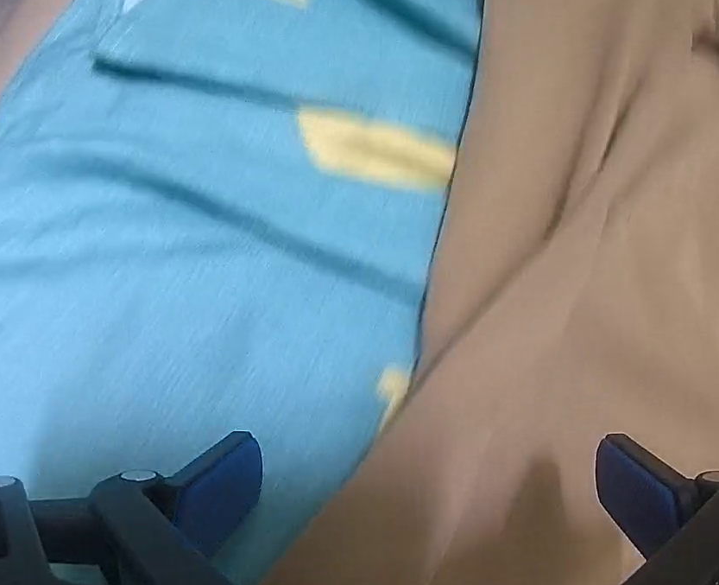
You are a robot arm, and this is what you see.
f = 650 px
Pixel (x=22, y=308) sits 17.7 centimetres from the camera.
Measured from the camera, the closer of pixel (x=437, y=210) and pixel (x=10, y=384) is pixel (x=10, y=384).
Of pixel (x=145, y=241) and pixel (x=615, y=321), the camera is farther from pixel (x=615, y=321).
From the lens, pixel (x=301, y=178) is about 21.1 centimetres away.
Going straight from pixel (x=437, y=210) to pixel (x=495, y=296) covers 3.8 centimetres.
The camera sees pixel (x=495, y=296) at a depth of 21.6 centimetres.
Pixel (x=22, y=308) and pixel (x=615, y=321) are 20.7 centimetres apart.
